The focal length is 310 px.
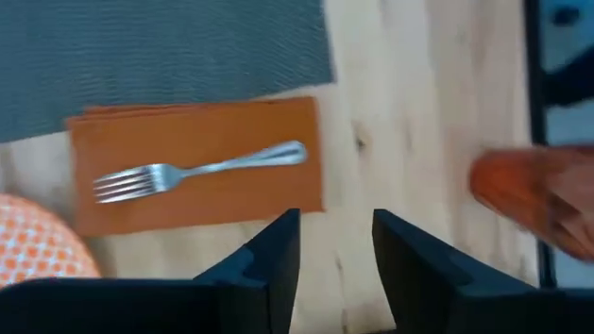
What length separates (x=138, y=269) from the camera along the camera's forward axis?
0.310 metres

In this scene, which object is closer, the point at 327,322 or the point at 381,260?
the point at 381,260

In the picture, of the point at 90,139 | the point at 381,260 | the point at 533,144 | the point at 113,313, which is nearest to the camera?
the point at 113,313

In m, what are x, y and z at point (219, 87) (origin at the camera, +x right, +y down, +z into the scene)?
(-0.073, -0.076, 0.292)

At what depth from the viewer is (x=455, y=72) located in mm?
305

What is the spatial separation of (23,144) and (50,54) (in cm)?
8.9

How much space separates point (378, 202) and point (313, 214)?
0.225 ft

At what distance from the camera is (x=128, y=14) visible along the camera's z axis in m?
0.278

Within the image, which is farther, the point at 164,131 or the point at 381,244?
the point at 164,131

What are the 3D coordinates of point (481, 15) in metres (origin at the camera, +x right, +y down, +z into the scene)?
(0.182, -0.150, 0.299)

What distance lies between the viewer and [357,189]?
1.033 feet

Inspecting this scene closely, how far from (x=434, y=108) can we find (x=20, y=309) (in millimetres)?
332

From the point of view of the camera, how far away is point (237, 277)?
0.199ft

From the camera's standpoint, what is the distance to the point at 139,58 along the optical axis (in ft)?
0.931

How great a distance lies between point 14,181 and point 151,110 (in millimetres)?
151

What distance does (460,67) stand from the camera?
304mm

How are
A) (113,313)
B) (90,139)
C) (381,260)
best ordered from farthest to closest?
(90,139) > (381,260) > (113,313)

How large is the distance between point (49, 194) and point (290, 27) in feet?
0.925

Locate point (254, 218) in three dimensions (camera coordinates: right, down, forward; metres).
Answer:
(-0.042, 0.051, 0.302)

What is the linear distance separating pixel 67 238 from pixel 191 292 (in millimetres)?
326

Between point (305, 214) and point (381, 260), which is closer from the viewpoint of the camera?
point (381, 260)

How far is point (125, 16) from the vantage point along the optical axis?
0.278 m

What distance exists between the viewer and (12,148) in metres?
0.288
